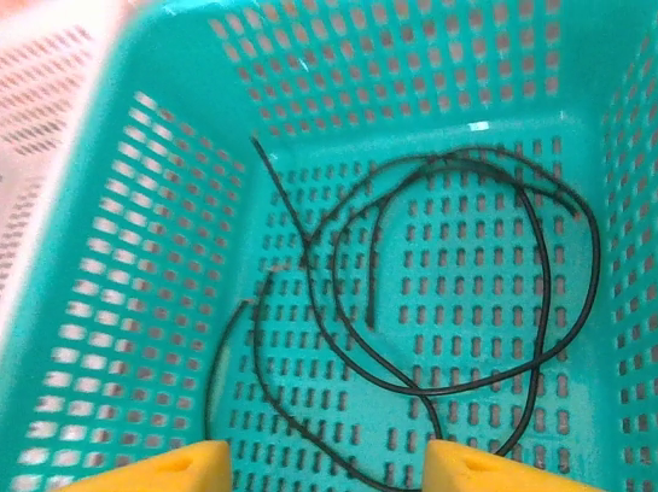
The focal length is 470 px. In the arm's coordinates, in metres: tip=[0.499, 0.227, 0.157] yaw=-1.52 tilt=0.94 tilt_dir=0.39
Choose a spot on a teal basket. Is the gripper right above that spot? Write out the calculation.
Teal basket: at (169, 228)
Where the gripper would land: (455, 478)
Offset right in the picture ≈ -0.128 m
Offset up in the picture ≈ 0.126 m
Picture right, in the arm's axes = (cos(yaw), sin(yaw)) = (cos(-1.52), sin(-1.52)) = (0.051, -0.999)
Picture up, in the arm's axes = (-sin(yaw), cos(yaw)) = (0.999, 0.051)
Move = offset right * picture right + offset up * picture up = -0.128 * (0.051, -0.999) + 0.126 * (0.999, 0.051) = (0.119, 0.134) m
Target = tip + move = (0.499, 0.227) + (0.119, 0.134) = (0.618, 0.361) m
Distance to move = sqrt(0.119^2 + 0.134^2) = 0.179 m
Lined up (within 0.02 m)? 0.179 >= 0.02, so no
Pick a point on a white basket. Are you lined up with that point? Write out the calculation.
White basket: at (16, 83)
Where the gripper would land: (455, 478)
Offset right in the picture ≈ -0.279 m
Offset up in the picture ≈ 0.277 m
Picture right, in the arm's axes = (cos(yaw), sin(yaw)) = (cos(-1.52), sin(-1.52)) = (0.051, -0.999)
Picture up, in the arm's axes = (-sin(yaw), cos(yaw)) = (0.999, 0.051)
Move = offset right * picture right + offset up * picture up = -0.279 * (0.051, -0.999) + 0.277 * (0.999, 0.051) = (0.262, 0.293) m
Target = tip + move = (0.499, 0.227) + (0.262, 0.293) = (0.761, 0.520) m
Distance to move = sqrt(0.262^2 + 0.293^2) = 0.393 m
Lined up (within 0.02 m)? 0.393 >= 0.02, so no
